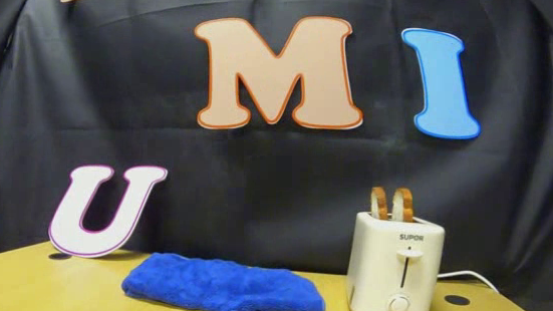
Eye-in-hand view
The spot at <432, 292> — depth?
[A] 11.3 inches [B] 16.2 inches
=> B
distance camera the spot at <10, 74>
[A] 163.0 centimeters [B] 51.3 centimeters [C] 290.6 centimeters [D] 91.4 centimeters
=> D
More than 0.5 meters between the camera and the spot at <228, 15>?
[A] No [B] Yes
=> B
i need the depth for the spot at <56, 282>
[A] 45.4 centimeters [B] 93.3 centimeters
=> A
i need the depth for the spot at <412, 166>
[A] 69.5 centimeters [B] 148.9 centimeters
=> A
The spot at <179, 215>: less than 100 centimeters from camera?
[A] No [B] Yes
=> B
